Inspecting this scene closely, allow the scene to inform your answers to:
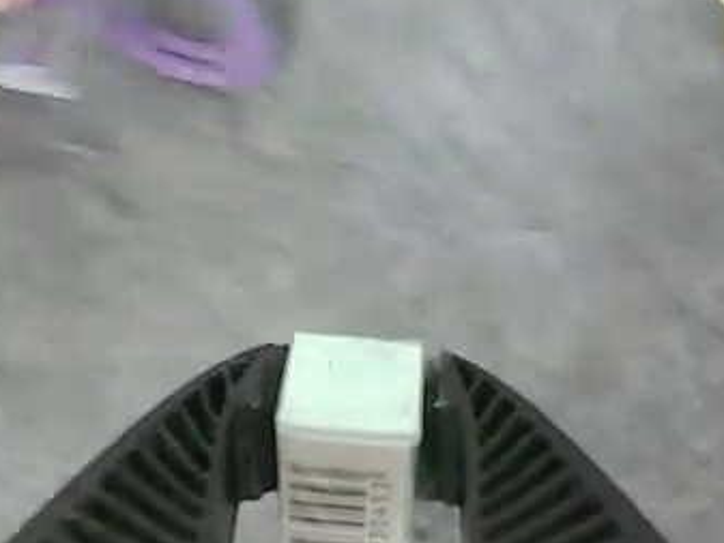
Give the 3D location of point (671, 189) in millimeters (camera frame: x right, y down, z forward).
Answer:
(92, -24, 283)

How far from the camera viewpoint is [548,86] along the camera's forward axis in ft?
0.915

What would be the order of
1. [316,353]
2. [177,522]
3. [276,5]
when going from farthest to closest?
1. [276,5]
2. [316,353]
3. [177,522]

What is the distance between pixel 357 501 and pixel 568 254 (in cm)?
17.6

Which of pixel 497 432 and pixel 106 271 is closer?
pixel 497 432

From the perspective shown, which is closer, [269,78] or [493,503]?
[493,503]

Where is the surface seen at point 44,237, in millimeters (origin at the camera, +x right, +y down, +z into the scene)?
(-89, -10, 278)

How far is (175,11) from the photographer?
273 mm

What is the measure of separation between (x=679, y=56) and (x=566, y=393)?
10.6cm

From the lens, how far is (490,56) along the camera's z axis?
277 millimetres

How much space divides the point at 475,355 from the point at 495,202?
1.79 inches

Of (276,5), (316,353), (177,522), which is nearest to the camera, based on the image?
(177,522)

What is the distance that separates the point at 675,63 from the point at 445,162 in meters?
0.075

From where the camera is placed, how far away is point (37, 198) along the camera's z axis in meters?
0.277

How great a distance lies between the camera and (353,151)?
0.279m

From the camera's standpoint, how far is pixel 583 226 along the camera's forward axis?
28.3cm

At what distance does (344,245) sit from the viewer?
281 mm

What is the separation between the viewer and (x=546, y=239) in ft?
0.928

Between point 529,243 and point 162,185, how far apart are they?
0.352 feet

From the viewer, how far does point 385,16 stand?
10.84 inches

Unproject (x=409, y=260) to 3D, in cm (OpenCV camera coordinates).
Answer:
(1.4, -0.3, 28.2)

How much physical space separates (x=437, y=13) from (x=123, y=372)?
0.448ft

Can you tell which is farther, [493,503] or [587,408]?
[587,408]
